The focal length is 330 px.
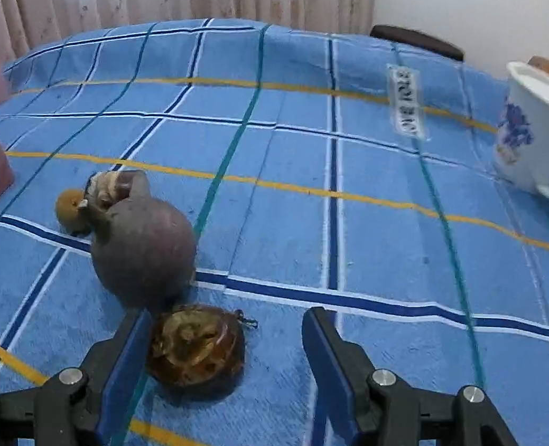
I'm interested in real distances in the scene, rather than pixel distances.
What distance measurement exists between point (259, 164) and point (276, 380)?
5.81 inches

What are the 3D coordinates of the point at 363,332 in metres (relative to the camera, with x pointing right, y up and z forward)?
(0.041, -0.048, 0.136)

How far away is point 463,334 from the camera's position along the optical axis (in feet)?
0.44

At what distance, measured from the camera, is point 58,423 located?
0.05 metres

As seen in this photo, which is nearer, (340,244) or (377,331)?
(377,331)

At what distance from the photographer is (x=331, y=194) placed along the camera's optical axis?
20.5cm

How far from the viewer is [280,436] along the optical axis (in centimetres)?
10.4

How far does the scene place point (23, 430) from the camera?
4.9cm

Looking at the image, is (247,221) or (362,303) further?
(247,221)

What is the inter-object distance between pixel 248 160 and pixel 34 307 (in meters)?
0.17

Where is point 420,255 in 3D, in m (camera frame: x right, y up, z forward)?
(0.083, -0.018, 0.169)

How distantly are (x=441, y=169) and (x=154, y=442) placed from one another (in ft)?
0.87

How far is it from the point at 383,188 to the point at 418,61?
0.20 metres

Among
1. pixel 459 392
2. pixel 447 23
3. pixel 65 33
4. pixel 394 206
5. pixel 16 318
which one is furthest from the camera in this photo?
pixel 447 23

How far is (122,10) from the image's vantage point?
91.1 centimetres

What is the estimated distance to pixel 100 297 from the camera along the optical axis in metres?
0.14

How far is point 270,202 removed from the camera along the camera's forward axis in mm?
196

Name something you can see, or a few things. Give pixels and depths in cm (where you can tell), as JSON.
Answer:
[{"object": "dark purple fruit", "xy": [145, 254], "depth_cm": 12.0}, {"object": "small brown fruit", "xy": [71, 209]}, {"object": "brown dried fruit", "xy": [197, 349], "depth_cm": 10.9}]
